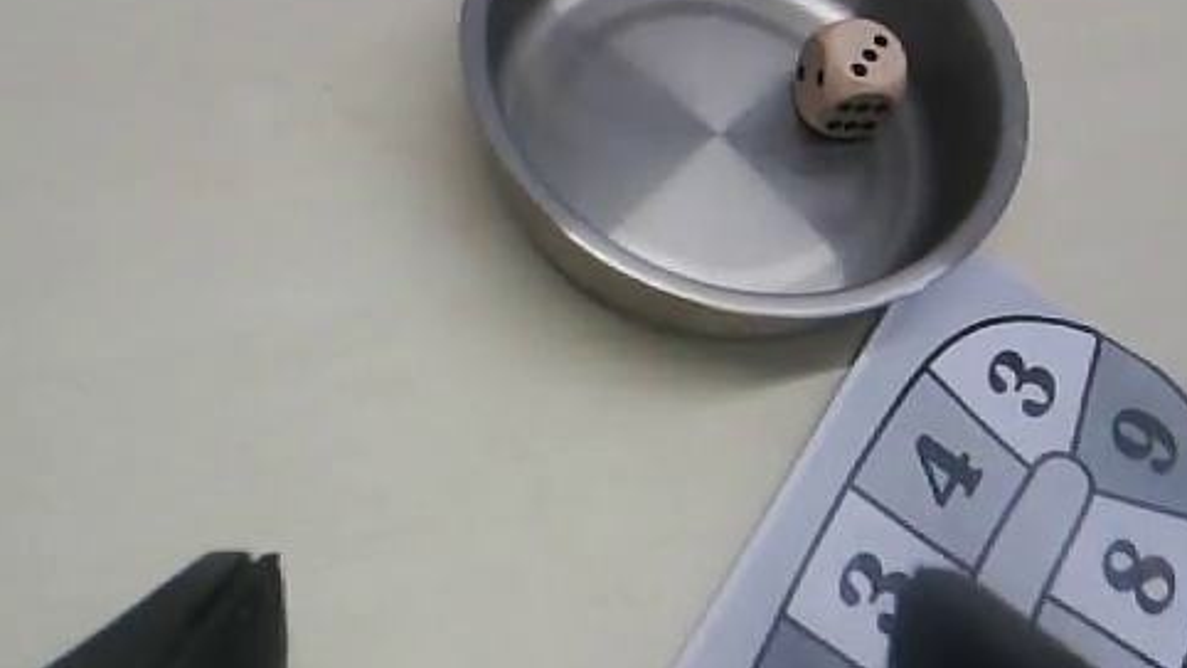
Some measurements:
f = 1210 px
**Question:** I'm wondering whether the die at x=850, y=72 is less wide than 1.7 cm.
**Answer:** No.

